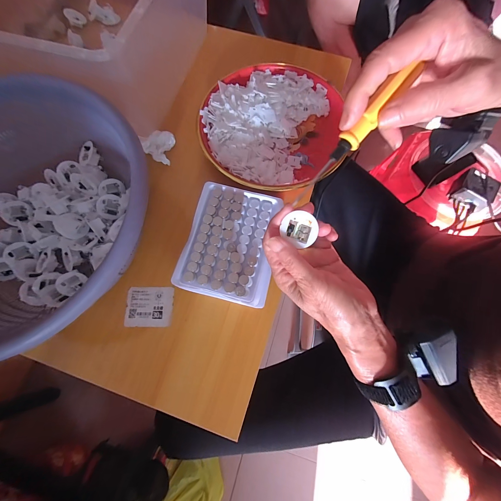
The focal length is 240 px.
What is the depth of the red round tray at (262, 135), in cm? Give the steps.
Edge pixels: (198, 128), (339, 129)
Real size ≈ 20.8 cm
Size in the image = √((339 - 198)² + (129 - 128)²) = 141 px
Depth = focal length × real size / size in the image = 240 × 20.8 / 141 = 35.4 cm
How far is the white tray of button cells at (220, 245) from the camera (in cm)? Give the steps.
Edge pixels: (244, 190), (217, 298)
Real size ≈ 12.9 cm
Size in the image = √((244 - 217)² + (298 - 190)²) = 111 px
Depth = focal length × real size / size in the image = 240 × 12.9 / 111 = 27.9 cm
